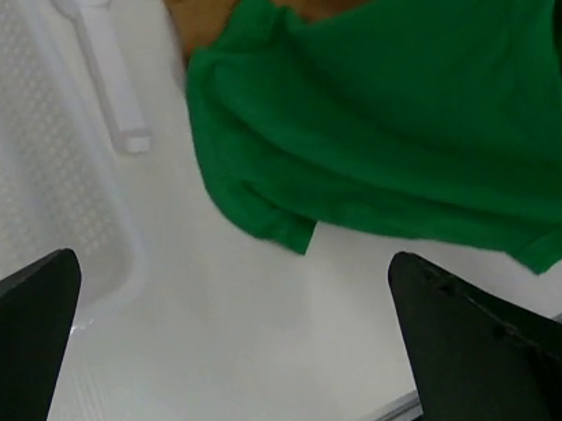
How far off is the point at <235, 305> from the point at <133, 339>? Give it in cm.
10.3 cm
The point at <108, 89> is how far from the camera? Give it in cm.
49.5 cm
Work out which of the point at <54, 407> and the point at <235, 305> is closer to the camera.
The point at <54, 407>
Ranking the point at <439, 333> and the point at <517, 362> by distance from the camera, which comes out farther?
The point at <439, 333>
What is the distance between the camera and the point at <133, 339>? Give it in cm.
45.2 cm
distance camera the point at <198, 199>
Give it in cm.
52.4 cm
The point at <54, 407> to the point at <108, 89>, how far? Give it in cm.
28.3 cm
